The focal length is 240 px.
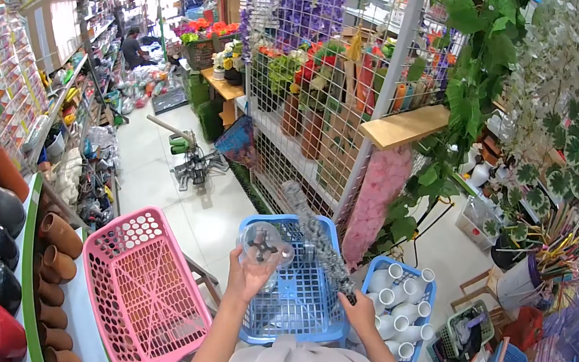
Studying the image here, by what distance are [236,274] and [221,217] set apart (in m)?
1.35

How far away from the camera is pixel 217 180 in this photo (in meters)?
1.90

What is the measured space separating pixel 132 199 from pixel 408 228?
2045 millimetres

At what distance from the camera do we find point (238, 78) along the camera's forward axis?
1812mm

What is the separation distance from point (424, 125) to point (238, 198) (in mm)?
1537

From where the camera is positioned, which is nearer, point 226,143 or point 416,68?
point 416,68

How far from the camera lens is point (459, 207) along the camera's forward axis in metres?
1.80

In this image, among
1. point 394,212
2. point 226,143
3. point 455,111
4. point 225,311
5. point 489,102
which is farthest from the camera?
point 226,143

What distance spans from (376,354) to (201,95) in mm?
2576

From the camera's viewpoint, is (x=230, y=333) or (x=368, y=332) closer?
(x=230, y=333)

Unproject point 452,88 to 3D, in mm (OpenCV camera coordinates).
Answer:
(397, -233, 453)

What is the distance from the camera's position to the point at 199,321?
56.7 centimetres

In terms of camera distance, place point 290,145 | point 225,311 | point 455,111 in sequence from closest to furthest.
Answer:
point 225,311
point 455,111
point 290,145

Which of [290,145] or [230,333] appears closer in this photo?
[230,333]

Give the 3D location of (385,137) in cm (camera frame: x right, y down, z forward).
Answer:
(22.4, -10.4, 52.0)

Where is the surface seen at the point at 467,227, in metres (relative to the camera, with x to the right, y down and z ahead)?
(1.619, 0.393, 1.690)

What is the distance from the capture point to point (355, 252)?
89.1cm

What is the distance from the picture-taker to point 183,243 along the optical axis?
1.53 metres

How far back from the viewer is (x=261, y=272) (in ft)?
1.56

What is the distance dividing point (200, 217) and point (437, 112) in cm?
163.3

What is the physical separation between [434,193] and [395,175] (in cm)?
21.8

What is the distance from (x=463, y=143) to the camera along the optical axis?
2.049 ft

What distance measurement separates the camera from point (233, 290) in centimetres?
42.7
